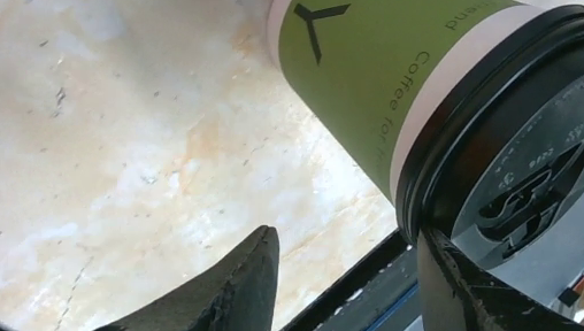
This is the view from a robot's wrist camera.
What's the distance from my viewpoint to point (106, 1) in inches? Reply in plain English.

From where the picture was taken, point (106, 1) is about 6.8 inches away.

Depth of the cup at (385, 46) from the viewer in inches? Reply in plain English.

The z-distance from the camera to the cup at (385, 46) is 5.9 inches.

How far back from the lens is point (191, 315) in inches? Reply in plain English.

The camera sees point (191, 315) at a depth of 3.3 inches.

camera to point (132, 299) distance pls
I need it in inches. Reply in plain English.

The image puts point (132, 299) at a depth of 9.9 inches.

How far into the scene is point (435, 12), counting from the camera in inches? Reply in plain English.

The estimated depth of point (435, 12) from the camera is 5.7 inches.

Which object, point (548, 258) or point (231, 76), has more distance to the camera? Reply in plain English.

As for point (548, 258) and point (231, 76), the farther away is point (548, 258).

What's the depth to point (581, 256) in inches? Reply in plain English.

The estimated depth of point (581, 256) from the camera is 29.5 inches.

